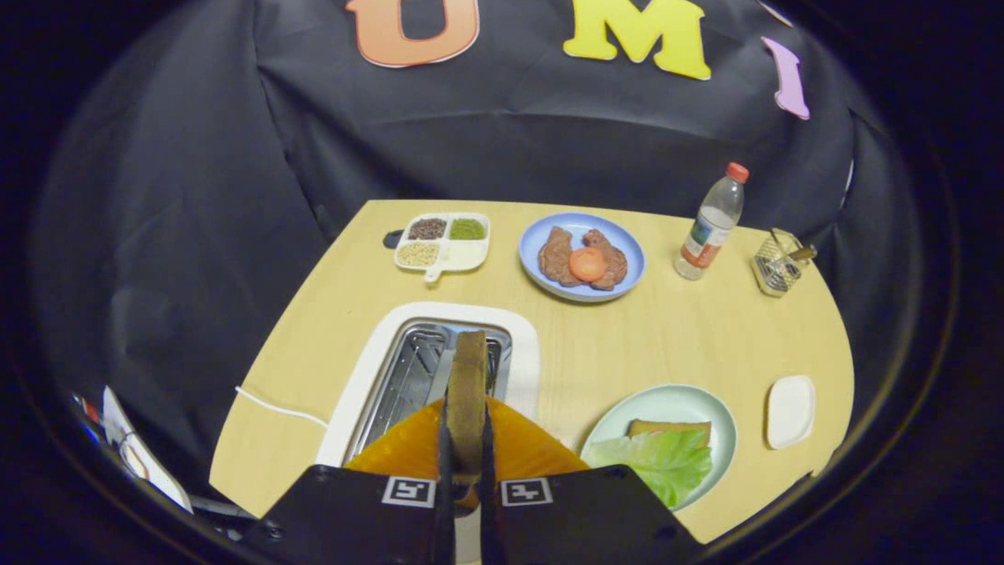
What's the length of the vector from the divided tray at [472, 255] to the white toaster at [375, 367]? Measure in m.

0.309

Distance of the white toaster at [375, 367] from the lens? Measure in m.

0.188

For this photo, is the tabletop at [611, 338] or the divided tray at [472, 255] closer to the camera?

tabletop

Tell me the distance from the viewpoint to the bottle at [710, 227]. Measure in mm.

337

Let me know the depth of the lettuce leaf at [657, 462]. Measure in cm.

19.2

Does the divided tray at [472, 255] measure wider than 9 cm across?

yes

